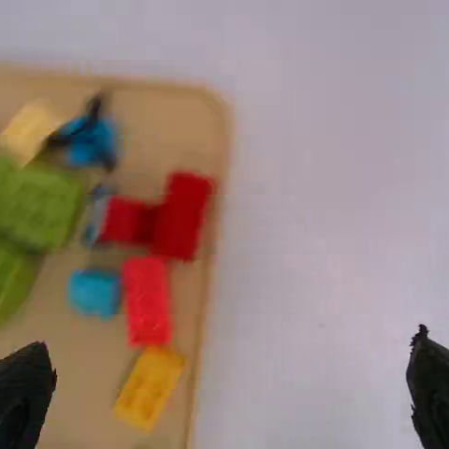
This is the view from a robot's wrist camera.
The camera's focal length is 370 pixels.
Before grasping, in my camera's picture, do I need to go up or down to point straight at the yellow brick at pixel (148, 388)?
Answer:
Down
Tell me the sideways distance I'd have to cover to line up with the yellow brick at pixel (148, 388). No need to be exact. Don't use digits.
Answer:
Left: fifty-nine millimetres
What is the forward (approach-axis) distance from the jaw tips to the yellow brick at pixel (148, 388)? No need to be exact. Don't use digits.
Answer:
One hundred fourteen millimetres
